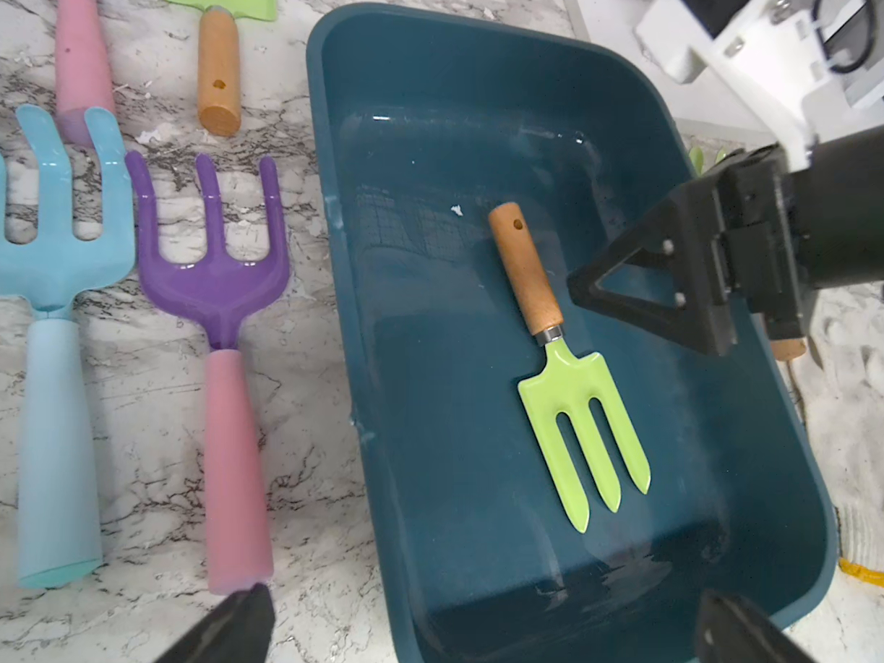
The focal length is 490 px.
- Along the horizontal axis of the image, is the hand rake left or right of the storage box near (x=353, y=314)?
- right
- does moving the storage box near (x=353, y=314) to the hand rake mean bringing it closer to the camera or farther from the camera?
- farther
